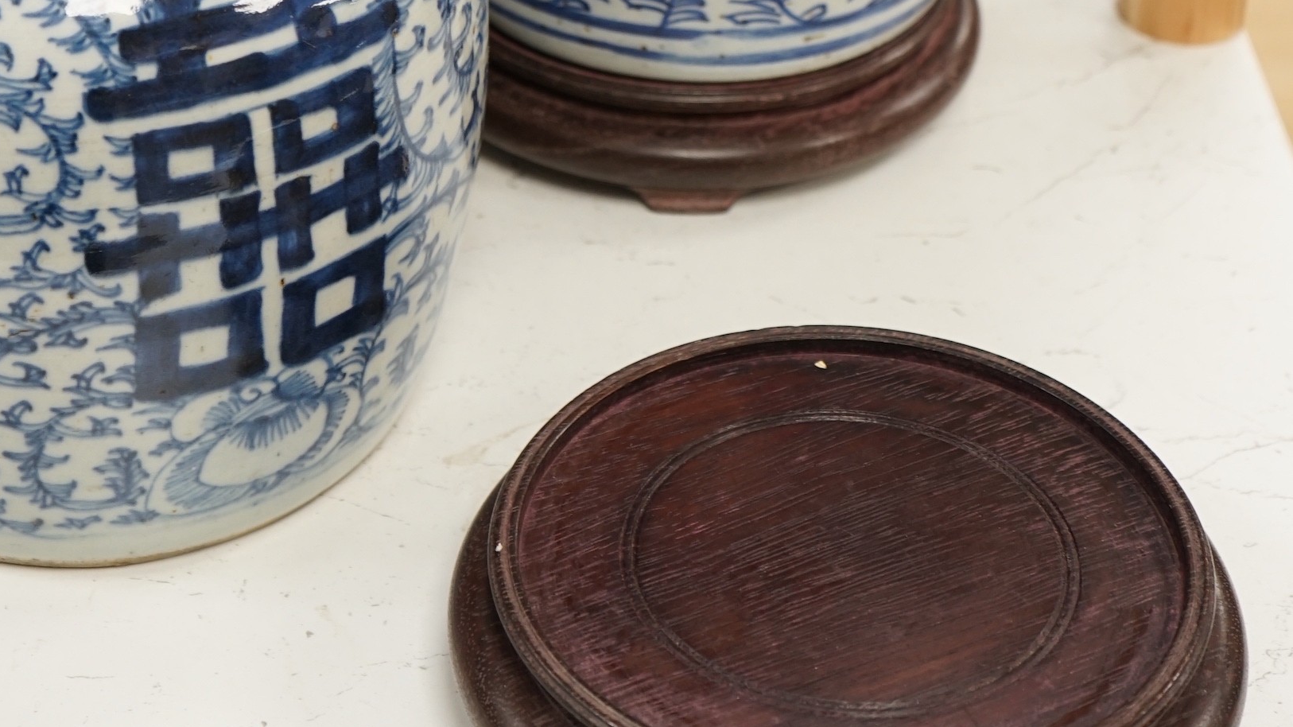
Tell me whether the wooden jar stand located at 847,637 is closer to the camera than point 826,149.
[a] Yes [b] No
a
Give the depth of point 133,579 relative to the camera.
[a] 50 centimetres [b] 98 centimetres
b
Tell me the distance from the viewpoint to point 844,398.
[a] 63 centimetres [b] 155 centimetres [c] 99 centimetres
c
